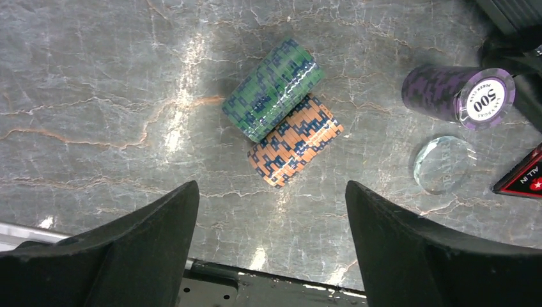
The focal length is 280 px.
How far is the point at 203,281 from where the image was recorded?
27.1 cm

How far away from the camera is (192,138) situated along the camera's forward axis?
0.227 meters

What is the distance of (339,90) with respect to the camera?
22.8cm

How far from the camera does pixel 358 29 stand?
21.3cm

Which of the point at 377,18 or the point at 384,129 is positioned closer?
the point at 377,18

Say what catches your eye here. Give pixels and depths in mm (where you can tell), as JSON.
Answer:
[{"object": "table", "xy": [96, 77], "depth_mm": 203}, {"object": "clear disc", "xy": [443, 164]}]

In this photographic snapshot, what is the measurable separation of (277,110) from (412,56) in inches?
5.01

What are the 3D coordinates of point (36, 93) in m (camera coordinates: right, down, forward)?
(-0.177, -0.045, 0.202)

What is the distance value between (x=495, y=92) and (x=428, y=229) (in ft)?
0.467

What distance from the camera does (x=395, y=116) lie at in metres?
0.241

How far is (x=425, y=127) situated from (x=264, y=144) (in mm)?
151

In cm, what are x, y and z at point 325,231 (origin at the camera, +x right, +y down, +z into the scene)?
(5.0, 7.6, 27.4)

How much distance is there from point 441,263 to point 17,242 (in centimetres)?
32.1

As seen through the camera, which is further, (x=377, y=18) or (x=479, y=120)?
(x=377, y=18)

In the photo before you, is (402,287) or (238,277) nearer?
(402,287)

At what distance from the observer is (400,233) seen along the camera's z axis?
8.6 centimetres

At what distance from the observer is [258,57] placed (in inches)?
8.32

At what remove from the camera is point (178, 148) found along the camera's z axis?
0.750 ft
